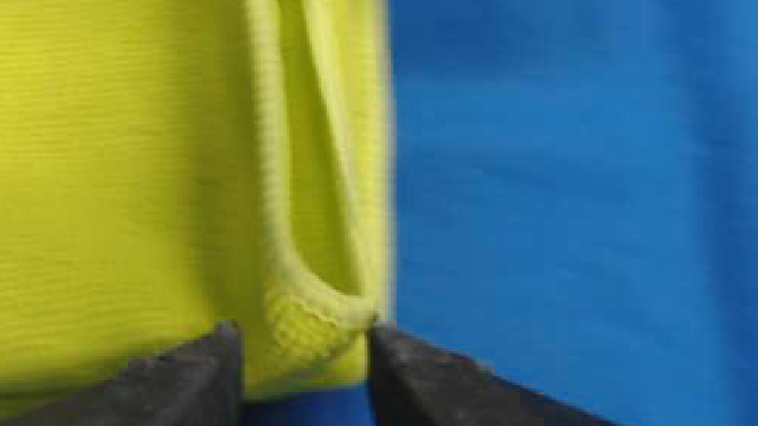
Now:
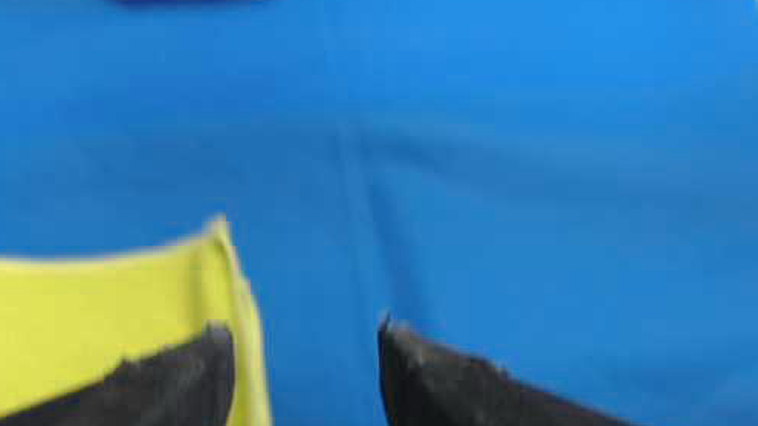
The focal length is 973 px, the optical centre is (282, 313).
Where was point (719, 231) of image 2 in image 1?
out of view
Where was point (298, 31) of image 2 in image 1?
out of view
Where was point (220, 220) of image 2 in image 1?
out of view
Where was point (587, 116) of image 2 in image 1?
out of view
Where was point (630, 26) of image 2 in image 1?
out of view
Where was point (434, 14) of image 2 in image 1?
out of view
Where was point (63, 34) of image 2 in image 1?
out of view
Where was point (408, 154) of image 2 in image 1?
out of view
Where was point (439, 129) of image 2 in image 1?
out of view
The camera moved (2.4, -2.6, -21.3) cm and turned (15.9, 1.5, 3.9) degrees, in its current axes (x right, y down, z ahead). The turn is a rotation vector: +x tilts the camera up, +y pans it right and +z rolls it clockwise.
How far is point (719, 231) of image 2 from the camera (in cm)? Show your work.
In image 1: out of view, so can't triangulate
Depth ≈ 46.2 cm
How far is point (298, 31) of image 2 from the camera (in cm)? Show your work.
In image 1: out of view, so can't triangulate
Depth ≈ 55.3 cm
